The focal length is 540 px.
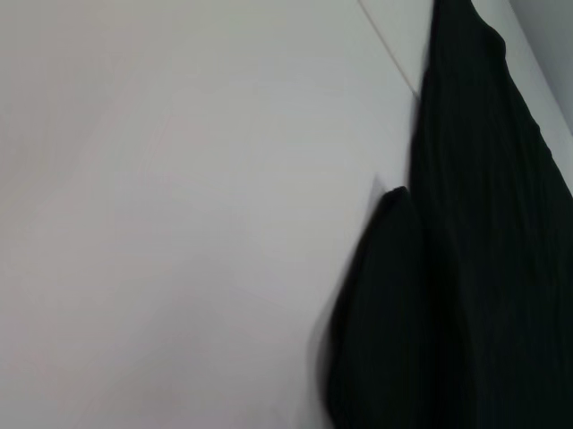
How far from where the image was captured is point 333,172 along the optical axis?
24.6 cm

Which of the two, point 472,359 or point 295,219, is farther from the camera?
point 472,359

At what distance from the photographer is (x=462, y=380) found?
0.832ft

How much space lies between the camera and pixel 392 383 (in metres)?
0.225

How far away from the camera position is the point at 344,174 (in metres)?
0.254

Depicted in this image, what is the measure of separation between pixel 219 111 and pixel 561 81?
0.893 metres

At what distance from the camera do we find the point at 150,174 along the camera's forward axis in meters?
0.158

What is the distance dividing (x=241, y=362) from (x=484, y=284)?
23.5 centimetres

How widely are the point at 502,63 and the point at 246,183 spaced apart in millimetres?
472

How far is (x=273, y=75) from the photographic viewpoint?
0.755ft

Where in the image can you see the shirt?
(466,269)

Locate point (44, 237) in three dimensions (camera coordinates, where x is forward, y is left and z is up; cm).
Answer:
(12.6, 5.4, -0.4)

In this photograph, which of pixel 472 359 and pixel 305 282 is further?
pixel 472 359

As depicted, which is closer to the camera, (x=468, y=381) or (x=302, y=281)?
(x=302, y=281)

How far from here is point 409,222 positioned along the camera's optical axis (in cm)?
28.4

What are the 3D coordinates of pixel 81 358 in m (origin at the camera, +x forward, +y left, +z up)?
(0.124, 0.045, -0.032)

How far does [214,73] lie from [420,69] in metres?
0.240

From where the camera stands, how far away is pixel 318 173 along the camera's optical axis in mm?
235
